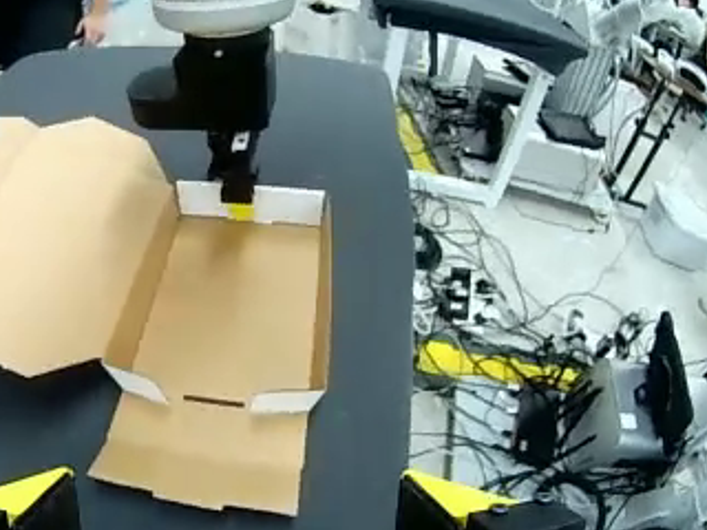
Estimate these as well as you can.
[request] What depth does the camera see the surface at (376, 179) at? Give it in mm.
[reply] In this image, the depth of the surface at (376, 179) is roughly 519mm.
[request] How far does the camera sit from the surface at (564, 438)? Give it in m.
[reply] The surface at (564, 438) appears at a camera distance of 1.072m.
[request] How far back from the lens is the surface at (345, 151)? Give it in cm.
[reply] The distance from the camera to the surface at (345, 151) is 54.7cm.
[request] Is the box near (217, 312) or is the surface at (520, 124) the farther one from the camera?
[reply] Between the box near (217, 312) and the surface at (520, 124), the one lying at greater depth is the surface at (520, 124).
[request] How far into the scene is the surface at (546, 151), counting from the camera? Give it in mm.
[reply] Relative to the camera, the surface at (546, 151) sits at a depth of 1695mm.
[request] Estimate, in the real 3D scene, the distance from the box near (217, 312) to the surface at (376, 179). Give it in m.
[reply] Straight-line distance, the box near (217, 312) to the surface at (376, 179): 0.247m.
